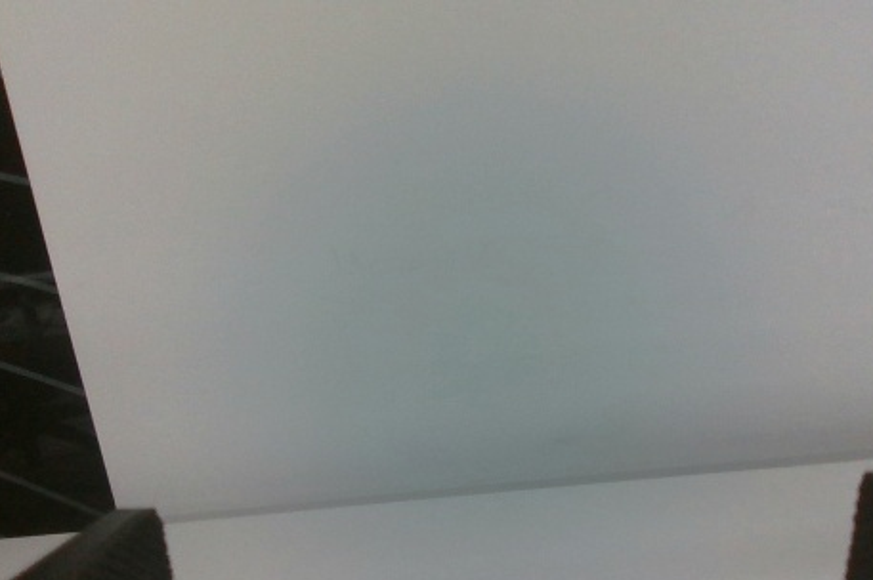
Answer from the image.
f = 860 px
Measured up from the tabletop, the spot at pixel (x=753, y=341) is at 3.0in.
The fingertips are 9.3in off the tabletop.
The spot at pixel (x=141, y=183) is 9.4in above the tabletop.
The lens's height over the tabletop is 11.9in.
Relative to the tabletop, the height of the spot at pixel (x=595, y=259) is 6.0in.
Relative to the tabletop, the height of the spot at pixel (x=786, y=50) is 11.0in.
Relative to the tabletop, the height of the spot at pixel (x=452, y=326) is 4.5in.
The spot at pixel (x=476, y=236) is 7.0in above the tabletop.
